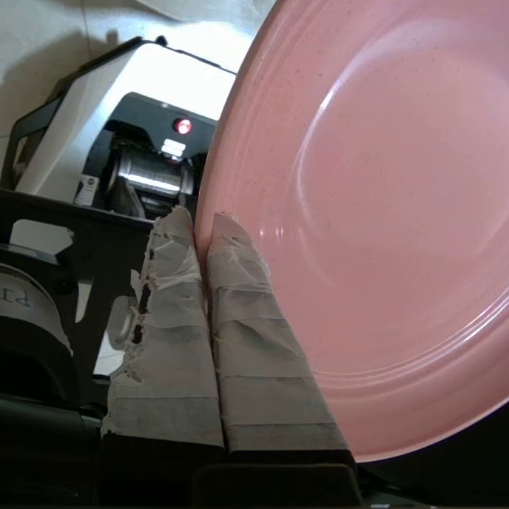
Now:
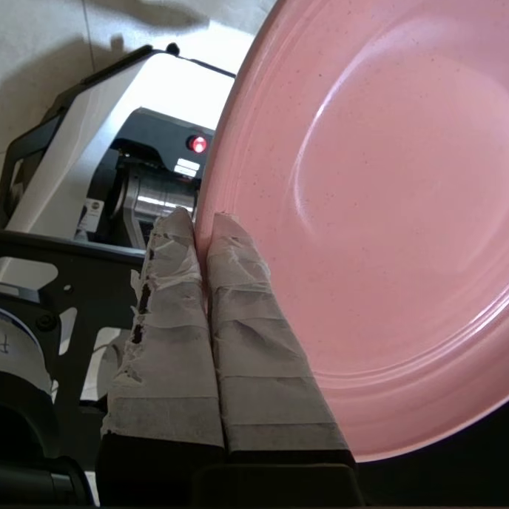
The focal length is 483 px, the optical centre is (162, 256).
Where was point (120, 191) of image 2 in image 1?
[113, 170]
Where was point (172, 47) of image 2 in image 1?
[160, 39]
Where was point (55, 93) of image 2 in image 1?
[55, 80]
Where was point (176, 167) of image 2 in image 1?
[163, 147]
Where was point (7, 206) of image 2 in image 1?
[11, 181]
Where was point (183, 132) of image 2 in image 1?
[169, 115]
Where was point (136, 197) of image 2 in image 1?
[128, 175]
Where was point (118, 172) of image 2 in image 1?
[112, 152]
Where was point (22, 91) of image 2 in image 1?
[25, 79]
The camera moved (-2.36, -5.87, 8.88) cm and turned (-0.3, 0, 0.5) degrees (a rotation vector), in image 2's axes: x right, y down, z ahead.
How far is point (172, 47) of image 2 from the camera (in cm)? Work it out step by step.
In image 1: (160, 39)
Lens distortion: small
Corrected for the turn = (160, 39) rotated by (0.3, 0, -0.5) degrees = (158, 36)
Parallax in x = 158 - 172 = -14 px
Pixels from centre = 158 - 162 = -4 px
Depth = (focal length · move right - pixels from centre · move ahead) / parallax = (483 · (-2.36) - (-4) · 8.88) / (-14) = (-1139.88 - (-35.52)) / (-14) = -1104.36 / (-14) = 78.9 cm
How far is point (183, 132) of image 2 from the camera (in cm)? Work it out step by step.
In image 1: (169, 115)
Lens distortion: small
Corrected for the turn = (169, 115) rotated by (0.3, 0, -0.5) degrees = (168, 112)
Parallax in y = 112 - 132 = -20 px
Pixels from centre = 112 - 256 = -144 px
Depth = (focal length · move down - pixels from centre · move ahead) / parallax = (483 · (-5.87) - (-144) · 8.88) / (-20) = (-2835.21 - (-1278.72)) / (-20) = -1556.49 / (-20) = 77.8 cm
